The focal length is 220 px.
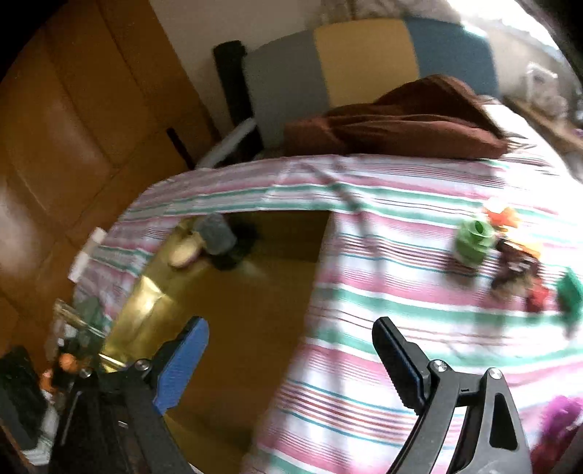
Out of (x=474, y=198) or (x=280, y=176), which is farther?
(x=280, y=176)

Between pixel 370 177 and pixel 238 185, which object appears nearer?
pixel 370 177

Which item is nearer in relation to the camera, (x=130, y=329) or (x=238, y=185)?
(x=130, y=329)

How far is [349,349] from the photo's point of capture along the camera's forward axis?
0.188 metres

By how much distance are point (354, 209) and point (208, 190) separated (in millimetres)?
369

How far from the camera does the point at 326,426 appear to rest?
0.484 feet

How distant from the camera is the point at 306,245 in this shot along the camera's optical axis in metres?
0.286

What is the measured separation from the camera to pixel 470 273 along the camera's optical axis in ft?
0.638

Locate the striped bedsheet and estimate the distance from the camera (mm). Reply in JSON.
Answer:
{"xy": [383, 291], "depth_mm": 216}

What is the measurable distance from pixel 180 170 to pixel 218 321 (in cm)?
116.8

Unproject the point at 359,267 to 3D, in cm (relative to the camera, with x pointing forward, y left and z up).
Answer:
(24.3, -7.7, -1.5)

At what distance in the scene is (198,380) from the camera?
21.4cm

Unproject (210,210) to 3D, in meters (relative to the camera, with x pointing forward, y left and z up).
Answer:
(0.437, 0.165, 0.090)

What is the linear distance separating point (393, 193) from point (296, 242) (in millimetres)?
164

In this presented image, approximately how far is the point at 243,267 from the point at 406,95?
59.6cm

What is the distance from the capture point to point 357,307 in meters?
0.213

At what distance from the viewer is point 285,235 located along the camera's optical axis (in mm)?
297

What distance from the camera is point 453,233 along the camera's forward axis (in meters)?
0.232
